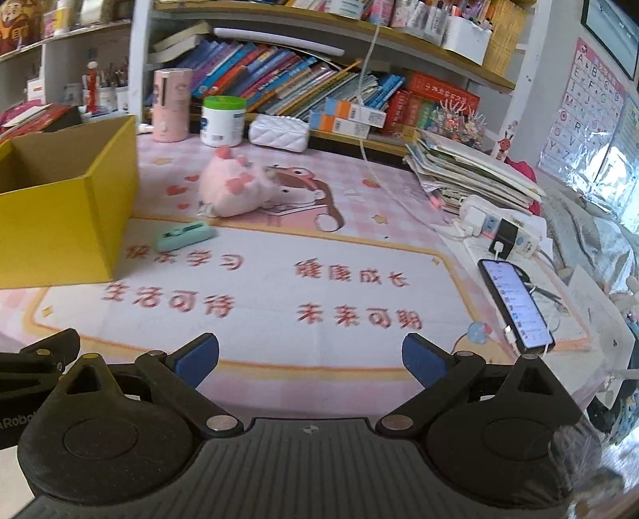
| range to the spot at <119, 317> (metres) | 0.232 |
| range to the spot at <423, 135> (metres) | 0.560 |
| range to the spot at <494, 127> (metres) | 0.663 |
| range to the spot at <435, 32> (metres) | 0.471 |
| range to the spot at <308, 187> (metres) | 0.496 |
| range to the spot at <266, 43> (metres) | 0.570 |
